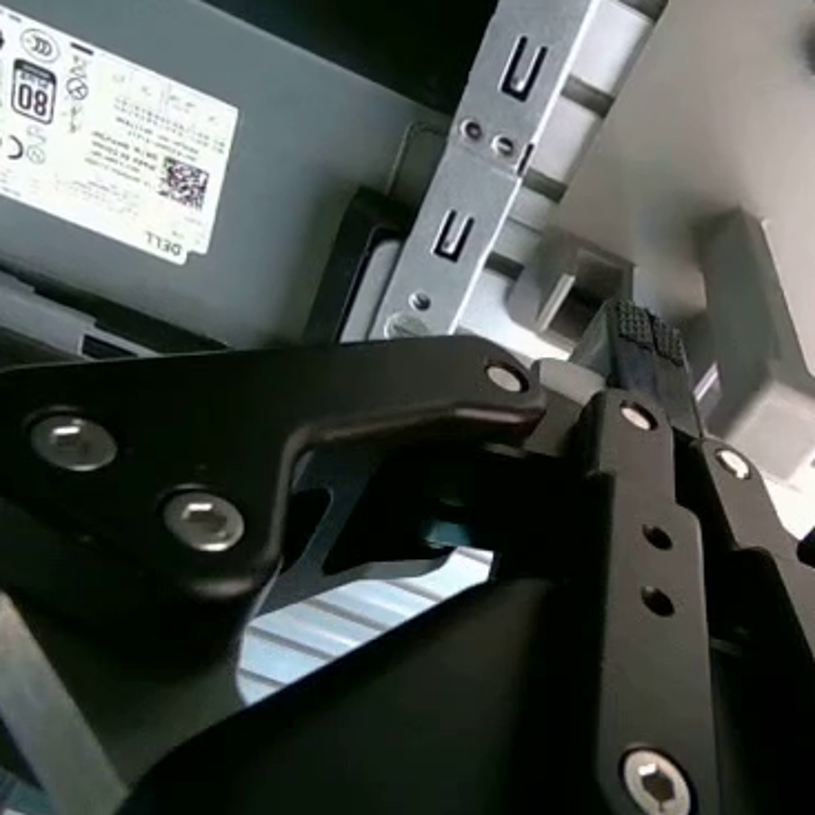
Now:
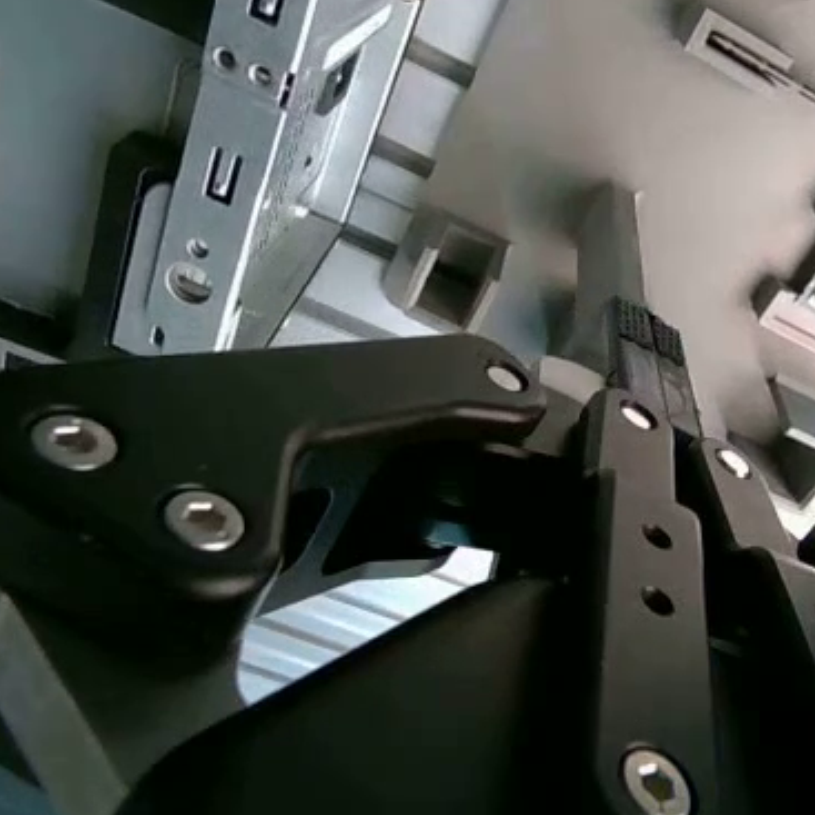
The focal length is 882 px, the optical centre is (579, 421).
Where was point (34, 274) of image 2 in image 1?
[247, 317]
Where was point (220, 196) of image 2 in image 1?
[448, 254]
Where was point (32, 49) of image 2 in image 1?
[273, 113]
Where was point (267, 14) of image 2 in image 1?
[517, 90]
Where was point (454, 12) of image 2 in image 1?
[599, 45]
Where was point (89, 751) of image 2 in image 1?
on the gripper
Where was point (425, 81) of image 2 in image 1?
[563, 108]
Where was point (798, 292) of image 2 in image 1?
out of view
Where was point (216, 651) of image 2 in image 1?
on the gripper
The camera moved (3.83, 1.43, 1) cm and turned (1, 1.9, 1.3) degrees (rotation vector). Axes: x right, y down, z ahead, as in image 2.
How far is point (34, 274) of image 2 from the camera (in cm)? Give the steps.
Match in image 1: (247, 317)
Lens distortion: small
Without the rotation = (247, 317) rotated by (-1, -1.9, -1.3) degrees = (212, 339)
Parallax in x = 212 - 34 = 178 px
Pixels from centre = 212 - 579 = -367 px
Depth = (focal length * move right - pixels from centre * move ahead) / parallax = (882 * 3.83 - (-367) * 1) / 178 = (3378.06 - (-367)) / 178 = 3745.06 / 178 = 21.0 cm
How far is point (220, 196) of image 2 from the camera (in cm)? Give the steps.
Match in image 1: (448, 254)
Lens distortion: small
Without the rotation = (448, 254) rotated by (-1, -1.9, -1.3) degrees = (415, 272)
Parallax in x = 415 - 220 = 195 px
Pixels from centre = 415 - 579 = -164 px
Depth = (focal length * move right - pixels from centre * move ahead) / parallax = (882 * 3.83 - (-164) * 1) / 195 = (3378.06 - (-164)) / 195 = 3542.06 / 195 = 18.2 cm
